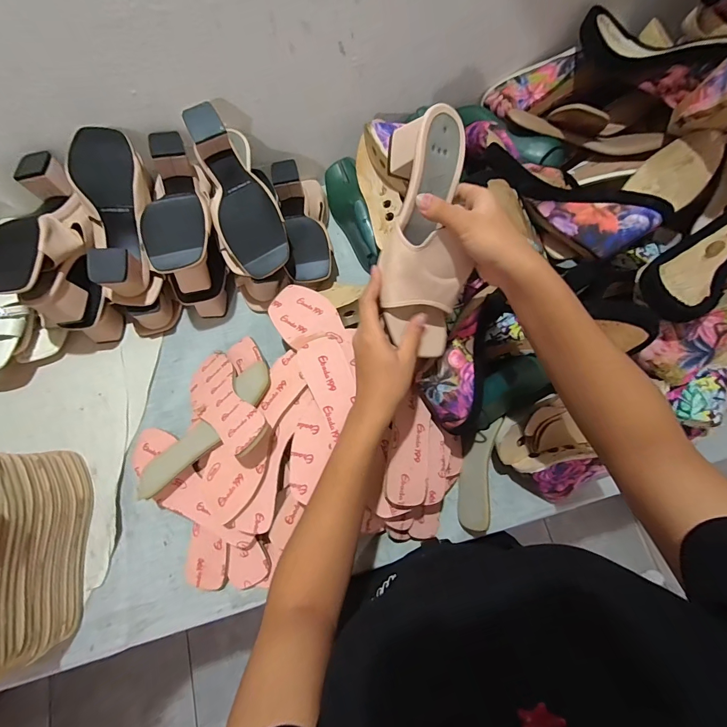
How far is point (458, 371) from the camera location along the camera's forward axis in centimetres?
45.5

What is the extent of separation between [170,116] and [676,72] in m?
0.705

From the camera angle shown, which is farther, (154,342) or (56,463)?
(154,342)

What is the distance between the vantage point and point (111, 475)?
55.1 cm

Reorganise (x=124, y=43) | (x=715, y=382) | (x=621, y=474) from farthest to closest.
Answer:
(x=715, y=382) → (x=124, y=43) → (x=621, y=474)

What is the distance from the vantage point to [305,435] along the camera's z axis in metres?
0.467

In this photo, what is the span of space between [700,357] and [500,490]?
0.315 meters

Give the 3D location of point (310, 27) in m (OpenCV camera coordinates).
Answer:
(-0.071, -0.447, 0.487)

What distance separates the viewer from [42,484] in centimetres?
47.2

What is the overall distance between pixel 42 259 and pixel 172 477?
0.329 meters

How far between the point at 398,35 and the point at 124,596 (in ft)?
2.880

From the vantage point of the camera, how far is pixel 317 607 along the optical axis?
0.316 meters

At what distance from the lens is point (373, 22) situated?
498 millimetres

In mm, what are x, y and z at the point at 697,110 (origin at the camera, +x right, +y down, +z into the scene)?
(419, -318, 459)

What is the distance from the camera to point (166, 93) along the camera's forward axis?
0.516 metres

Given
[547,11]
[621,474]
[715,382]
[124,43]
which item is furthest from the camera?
[547,11]

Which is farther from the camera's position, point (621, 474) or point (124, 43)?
point (124, 43)

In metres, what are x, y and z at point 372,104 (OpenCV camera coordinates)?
(0.015, -0.431, 0.608)

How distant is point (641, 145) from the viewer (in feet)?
1.803

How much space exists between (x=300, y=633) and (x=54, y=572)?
0.393 m

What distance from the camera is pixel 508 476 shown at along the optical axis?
0.577 m

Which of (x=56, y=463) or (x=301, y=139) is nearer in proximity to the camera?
(x=56, y=463)

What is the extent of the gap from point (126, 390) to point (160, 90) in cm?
44.5
